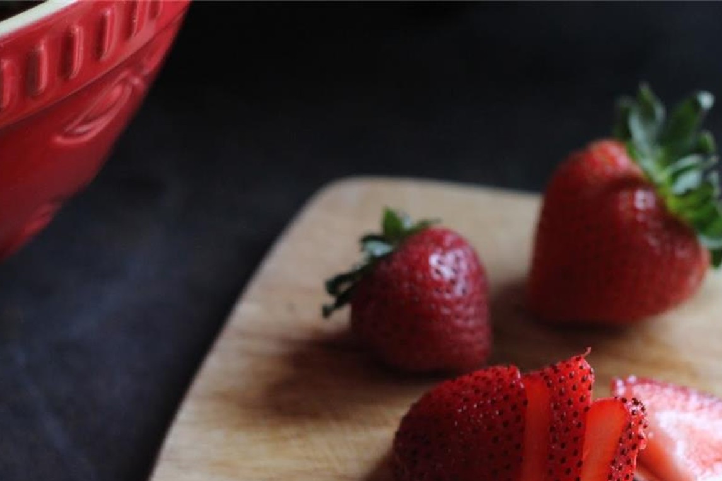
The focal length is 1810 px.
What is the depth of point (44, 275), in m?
0.385
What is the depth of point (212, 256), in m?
0.397
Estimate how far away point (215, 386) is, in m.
0.348
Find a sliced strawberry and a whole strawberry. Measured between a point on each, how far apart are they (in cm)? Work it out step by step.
Sliced strawberry: pixel (713, 451), depth ~ 32.9 cm
Whole strawberry: pixel (635, 219), depth ~ 35.0 cm
Difference across the image ~ 4.6 cm
Depth difference = 35.0 - 32.9 = 2.1 cm
Total distance = sqrt(difference across the image**2 + depth difference**2) = sqrt(4.6**2 + 2.1**2) = 5.1 cm
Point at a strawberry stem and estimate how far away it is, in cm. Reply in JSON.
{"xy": [685, 167], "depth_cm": 35.1}
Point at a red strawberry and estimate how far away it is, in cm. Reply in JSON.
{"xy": [524, 457], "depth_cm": 31.2}
